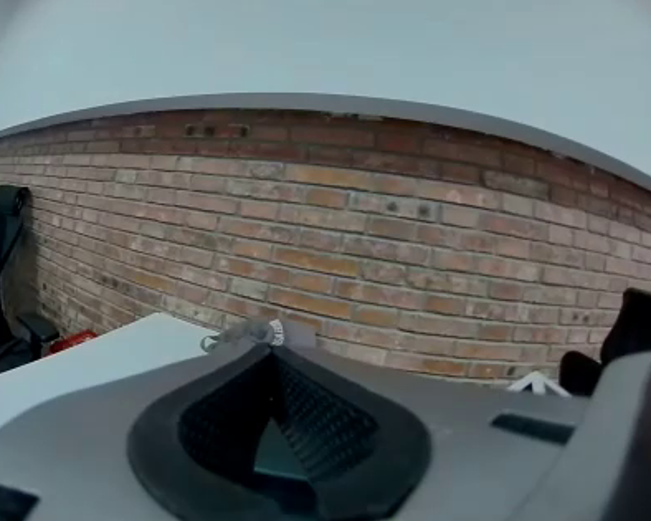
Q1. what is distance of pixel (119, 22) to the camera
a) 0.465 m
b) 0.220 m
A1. a

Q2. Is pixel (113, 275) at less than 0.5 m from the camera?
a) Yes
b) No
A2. b

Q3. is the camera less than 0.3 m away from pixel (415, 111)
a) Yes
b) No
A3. b

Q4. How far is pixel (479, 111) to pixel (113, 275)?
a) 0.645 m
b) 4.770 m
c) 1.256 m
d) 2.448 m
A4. c

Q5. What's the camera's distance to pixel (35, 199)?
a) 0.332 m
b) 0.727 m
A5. b

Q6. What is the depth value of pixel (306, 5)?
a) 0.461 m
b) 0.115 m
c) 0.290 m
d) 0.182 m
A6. a

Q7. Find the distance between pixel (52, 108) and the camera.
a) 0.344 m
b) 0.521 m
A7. b

